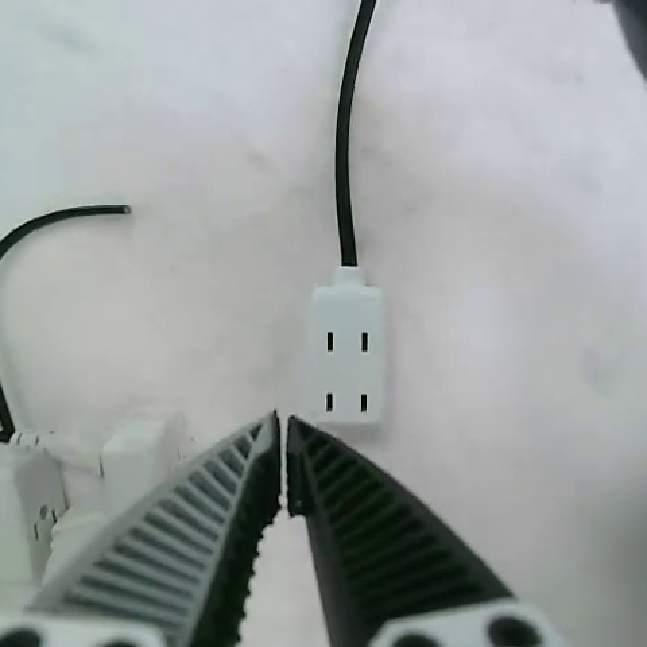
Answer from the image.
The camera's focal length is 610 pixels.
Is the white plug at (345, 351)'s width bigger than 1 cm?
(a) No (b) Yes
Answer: (b) Yes
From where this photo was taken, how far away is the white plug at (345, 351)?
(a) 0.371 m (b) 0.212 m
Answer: (b) 0.212 m
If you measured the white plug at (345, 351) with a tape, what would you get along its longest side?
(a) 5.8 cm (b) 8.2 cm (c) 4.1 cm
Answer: (a) 5.8 cm
